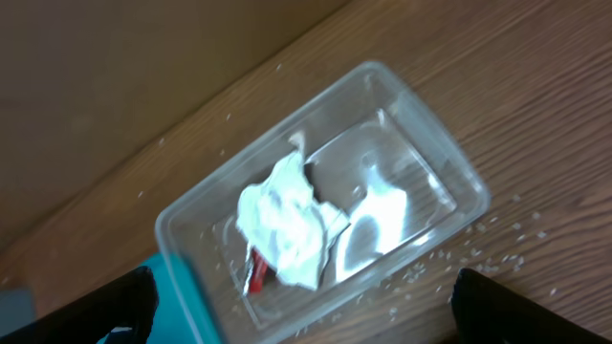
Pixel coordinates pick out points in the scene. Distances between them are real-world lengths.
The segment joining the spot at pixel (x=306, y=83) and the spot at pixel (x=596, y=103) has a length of 13 inches.
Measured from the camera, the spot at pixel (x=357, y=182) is 16 inches away.
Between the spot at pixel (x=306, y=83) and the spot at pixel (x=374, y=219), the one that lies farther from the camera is the spot at pixel (x=306, y=83).
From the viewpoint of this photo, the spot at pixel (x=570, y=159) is 13 inches away.
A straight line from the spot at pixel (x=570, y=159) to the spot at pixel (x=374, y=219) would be 9 inches long.
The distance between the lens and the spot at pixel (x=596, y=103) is 13 inches.
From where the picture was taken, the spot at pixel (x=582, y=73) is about 13 inches away.
